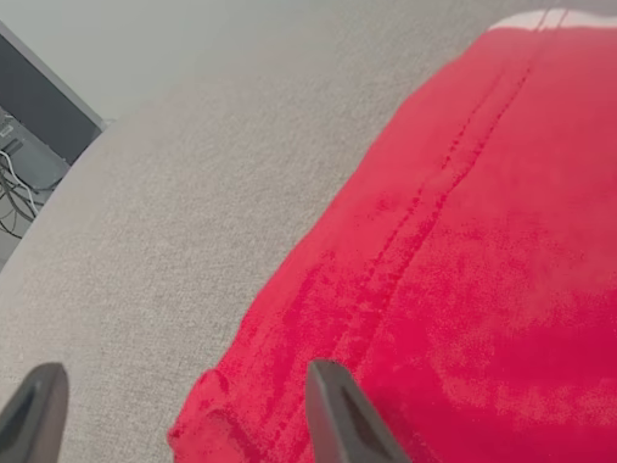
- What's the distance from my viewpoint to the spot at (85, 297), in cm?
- 30.9 centimeters.
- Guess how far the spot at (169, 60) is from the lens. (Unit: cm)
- 81.8 centimeters.
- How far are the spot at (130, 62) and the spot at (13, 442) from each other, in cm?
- 82.9 centimeters.
